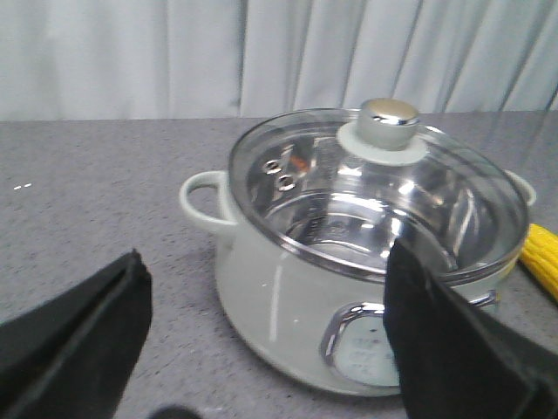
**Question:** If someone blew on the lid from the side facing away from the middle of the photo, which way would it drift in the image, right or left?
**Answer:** left

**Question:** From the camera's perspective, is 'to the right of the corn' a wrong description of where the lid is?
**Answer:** yes

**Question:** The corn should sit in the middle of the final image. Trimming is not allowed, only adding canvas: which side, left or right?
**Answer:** right

